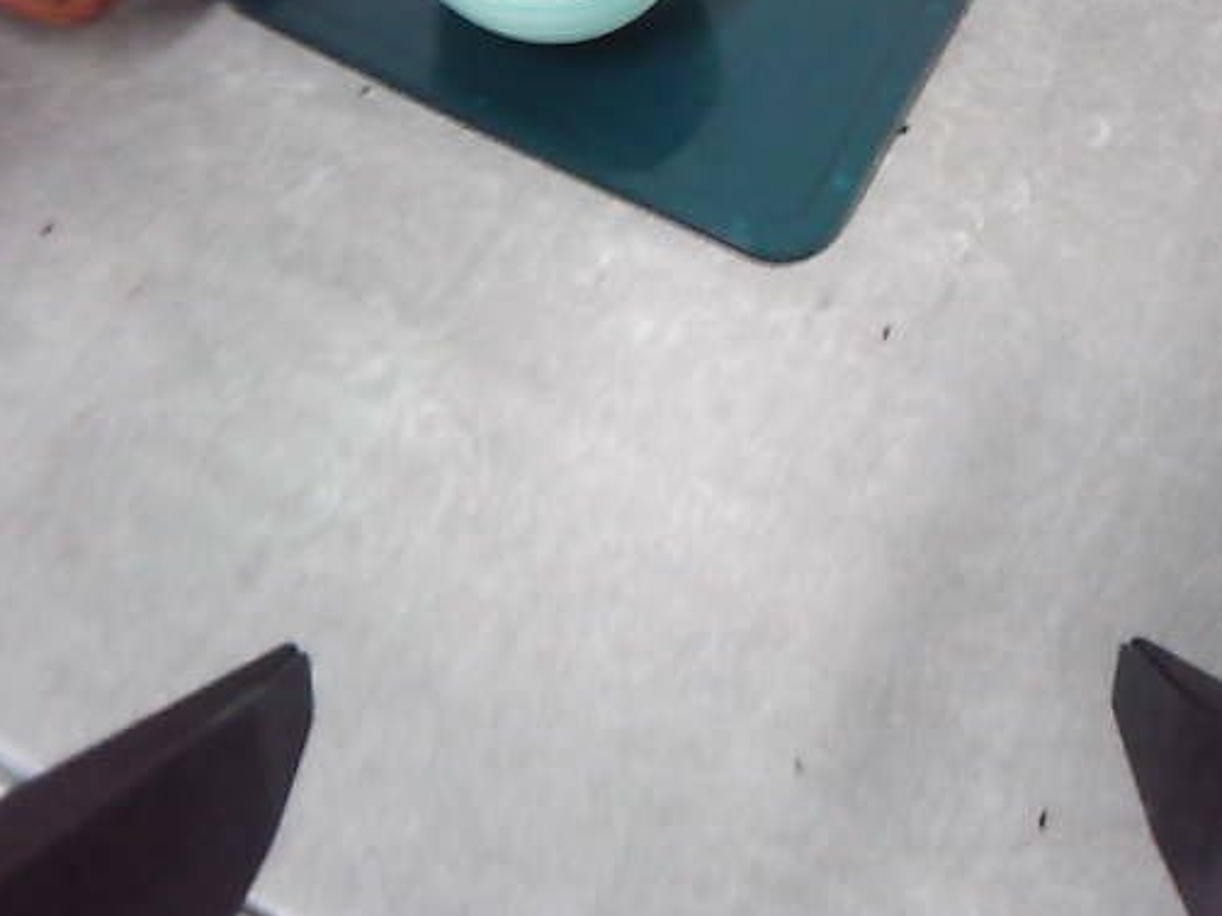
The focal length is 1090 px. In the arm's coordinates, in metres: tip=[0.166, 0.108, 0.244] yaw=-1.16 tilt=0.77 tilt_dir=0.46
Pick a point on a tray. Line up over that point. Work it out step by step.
Tray: at (812, 78)
Where the gripper would land: (745, 805)
Gap right in the image: about 0.028 m
Gap up in the image: about 0.264 m
Image right, in the arm's axes = (cos(yaw), sin(yaw)) = (cos(-1.16), sin(-1.16)) = (0.399, -0.917)
Image up, in the arm's axes = (-sin(yaw), cos(yaw)) = (0.917, 0.399)
Move = gap right * image right + gap up * image up = 0.028 * (0.399, -0.917) + 0.264 * (0.917, 0.399) = (0.253, 0.080) m
Target = tip + move = (0.166, 0.108) + (0.253, 0.080) = (0.419, 0.188) m
Distance to move = sqrt(0.253^2 + 0.080^2) = 0.265 m
Already lined up (within 0.02 m)? 0.265 >= 0.02, so no
